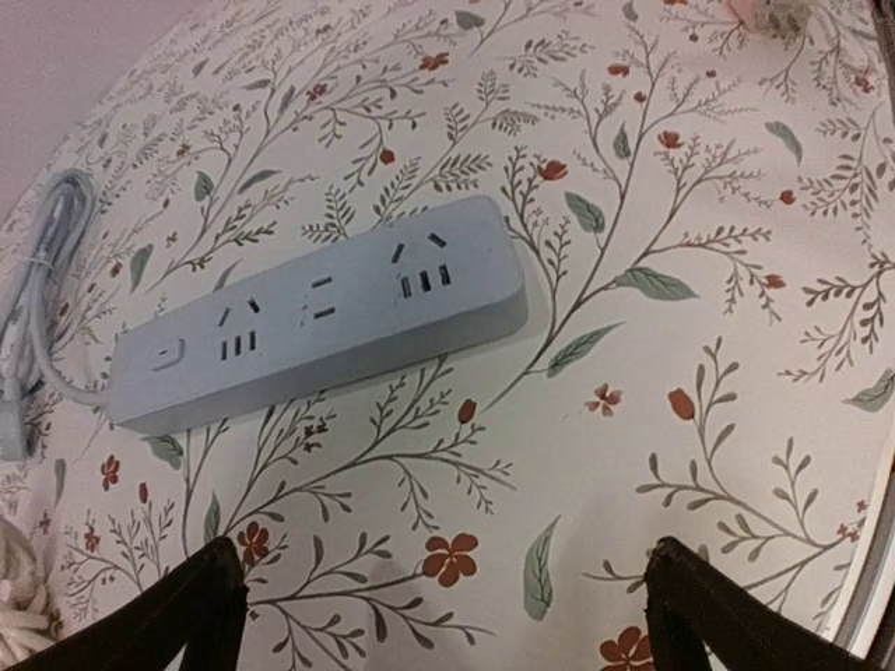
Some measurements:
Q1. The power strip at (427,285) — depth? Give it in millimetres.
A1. 147 mm

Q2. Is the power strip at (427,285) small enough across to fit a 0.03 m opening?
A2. Nope

